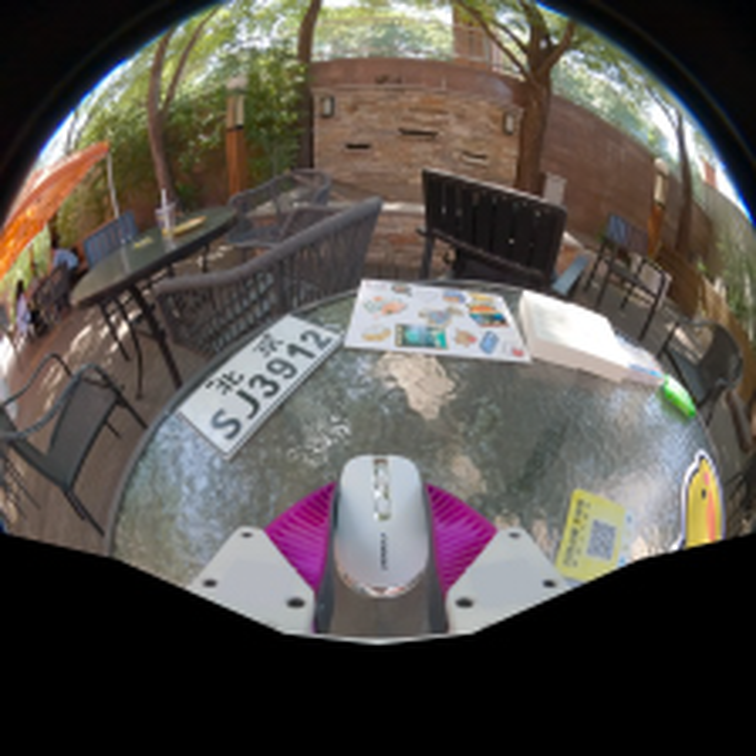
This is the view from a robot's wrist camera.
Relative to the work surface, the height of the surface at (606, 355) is 27 mm.
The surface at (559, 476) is 0 mm above the work surface.
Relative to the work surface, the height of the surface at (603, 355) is 27 mm.
